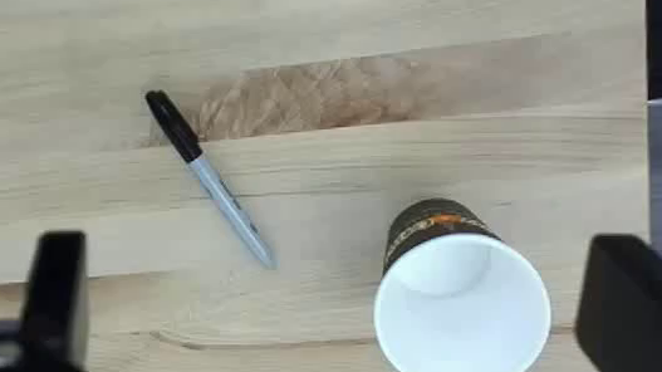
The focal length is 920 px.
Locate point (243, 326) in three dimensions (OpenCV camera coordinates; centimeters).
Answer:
(-5.9, 9.4, 61.5)

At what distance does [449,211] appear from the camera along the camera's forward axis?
1.824 feet

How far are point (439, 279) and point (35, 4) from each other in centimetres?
29.3

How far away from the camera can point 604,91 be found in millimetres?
574

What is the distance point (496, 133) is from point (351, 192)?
0.093 meters

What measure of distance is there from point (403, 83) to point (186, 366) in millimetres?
238

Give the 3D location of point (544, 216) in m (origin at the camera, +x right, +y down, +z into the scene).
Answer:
(0.127, 0.019, 0.596)

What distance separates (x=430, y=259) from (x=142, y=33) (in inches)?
8.76

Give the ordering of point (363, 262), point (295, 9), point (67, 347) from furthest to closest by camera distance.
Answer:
1. point (363, 262)
2. point (295, 9)
3. point (67, 347)

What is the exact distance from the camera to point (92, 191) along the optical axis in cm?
58.8

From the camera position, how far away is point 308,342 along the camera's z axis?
619mm

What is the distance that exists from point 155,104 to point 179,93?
17 millimetres

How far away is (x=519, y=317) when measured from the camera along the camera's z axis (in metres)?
0.500

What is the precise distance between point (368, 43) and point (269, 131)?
80 millimetres

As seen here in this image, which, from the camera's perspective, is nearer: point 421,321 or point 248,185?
point 421,321

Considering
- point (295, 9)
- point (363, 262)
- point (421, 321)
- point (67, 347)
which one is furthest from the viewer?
point (363, 262)

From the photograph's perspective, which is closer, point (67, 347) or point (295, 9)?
point (67, 347)

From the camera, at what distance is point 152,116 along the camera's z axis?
1.885 ft

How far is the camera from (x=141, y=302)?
2.002 ft

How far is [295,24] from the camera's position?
560mm

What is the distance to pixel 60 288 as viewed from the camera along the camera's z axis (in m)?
0.130

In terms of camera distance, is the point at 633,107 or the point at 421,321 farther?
the point at 633,107

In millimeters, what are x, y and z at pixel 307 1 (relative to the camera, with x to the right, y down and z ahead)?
(-15, -110, 556)
